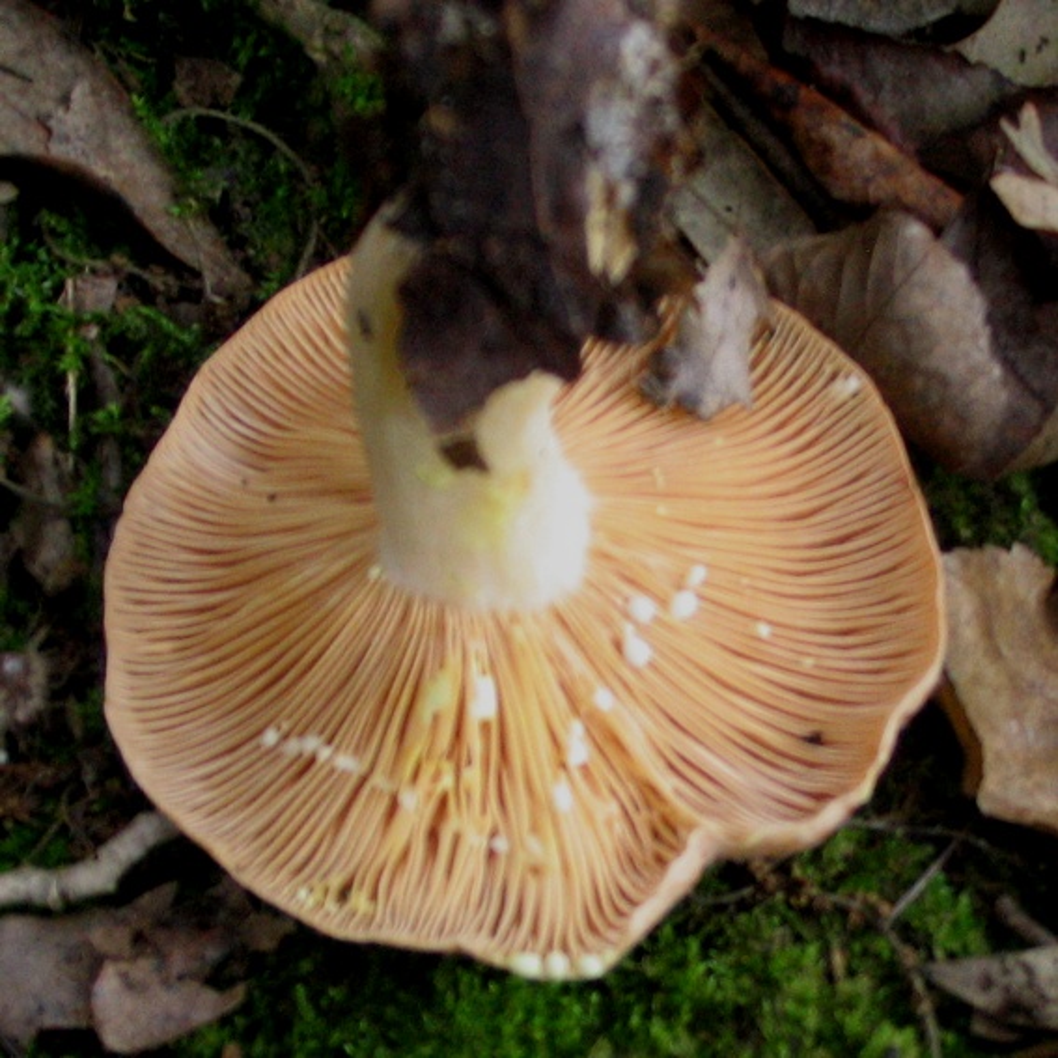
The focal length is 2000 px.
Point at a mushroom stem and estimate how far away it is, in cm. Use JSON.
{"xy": [443, 499], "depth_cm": 18.1}
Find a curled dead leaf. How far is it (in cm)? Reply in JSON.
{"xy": [153, 1006], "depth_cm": 20.0}
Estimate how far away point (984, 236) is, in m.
0.229
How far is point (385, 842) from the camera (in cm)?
18.7
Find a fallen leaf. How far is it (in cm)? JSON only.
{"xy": [835, 140], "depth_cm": 23.8}
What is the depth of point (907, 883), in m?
0.212
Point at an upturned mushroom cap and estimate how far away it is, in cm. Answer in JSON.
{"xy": [538, 704], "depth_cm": 18.9}
